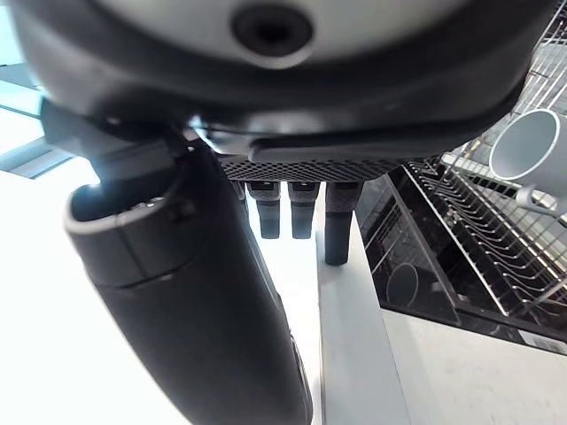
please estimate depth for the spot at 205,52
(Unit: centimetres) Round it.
4cm
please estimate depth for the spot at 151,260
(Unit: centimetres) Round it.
5cm
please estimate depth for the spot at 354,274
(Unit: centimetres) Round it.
15cm
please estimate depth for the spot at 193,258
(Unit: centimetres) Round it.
5cm
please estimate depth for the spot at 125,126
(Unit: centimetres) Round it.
5cm
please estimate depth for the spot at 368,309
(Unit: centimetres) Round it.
13cm
